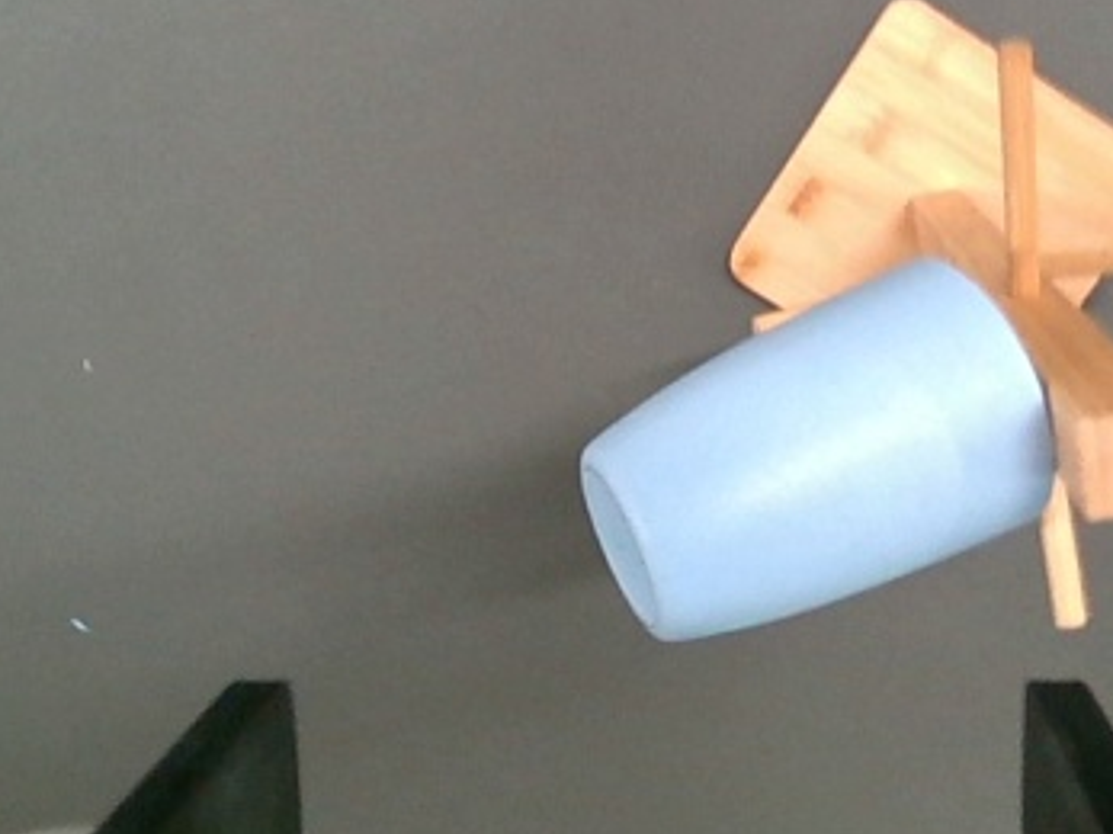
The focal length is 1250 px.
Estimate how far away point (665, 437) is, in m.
0.301
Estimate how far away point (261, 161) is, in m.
0.625
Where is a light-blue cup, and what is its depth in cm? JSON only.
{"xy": [870, 441], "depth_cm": 29.8}
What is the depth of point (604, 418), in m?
0.647
